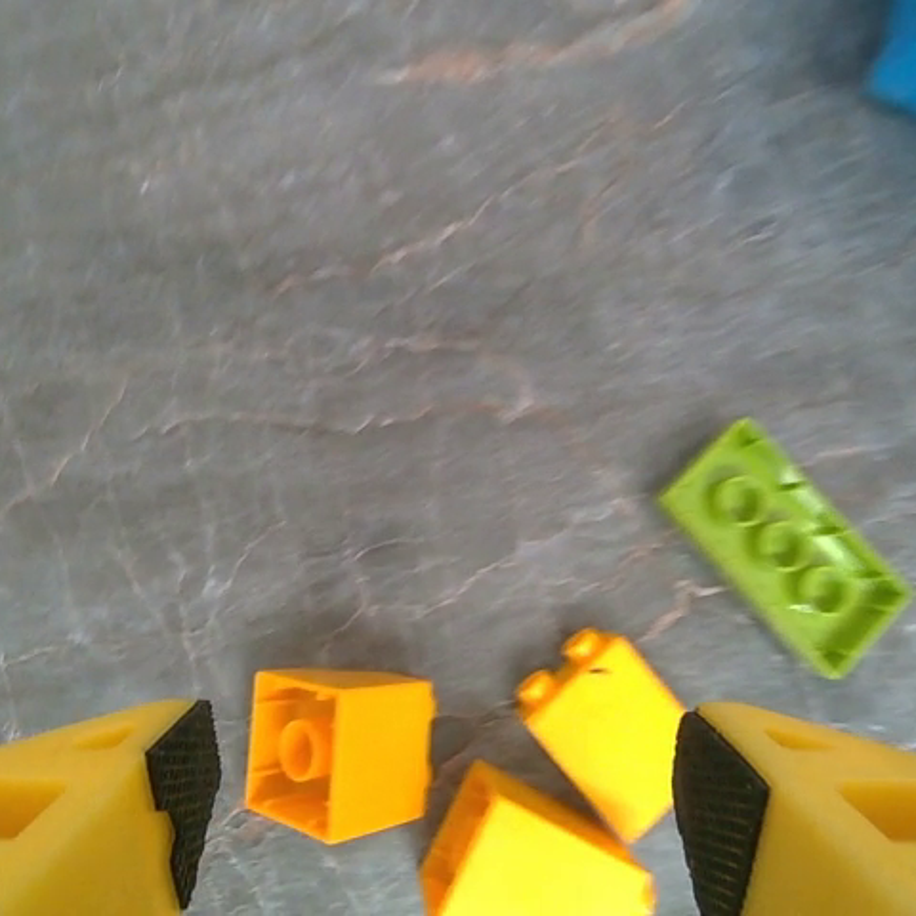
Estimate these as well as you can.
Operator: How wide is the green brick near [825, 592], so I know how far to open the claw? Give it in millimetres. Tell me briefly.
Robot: The true width of the green brick near [825, 592] is 33mm.
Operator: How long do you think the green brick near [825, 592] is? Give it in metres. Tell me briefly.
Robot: The true length of the green brick near [825, 592], not its pixel size, is 0.065m.
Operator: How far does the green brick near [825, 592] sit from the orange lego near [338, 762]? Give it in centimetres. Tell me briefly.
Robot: The straight-line distance between the orange lego near [338, 762] and the green brick near [825, 592] is 13.1cm.
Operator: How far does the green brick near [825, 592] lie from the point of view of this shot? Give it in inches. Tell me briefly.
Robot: The camera is separated from the green brick near [825, 592] by 7.7in.
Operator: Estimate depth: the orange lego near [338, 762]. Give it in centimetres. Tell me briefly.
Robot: The orange lego near [338, 762] is at a depth of 15.8cm.
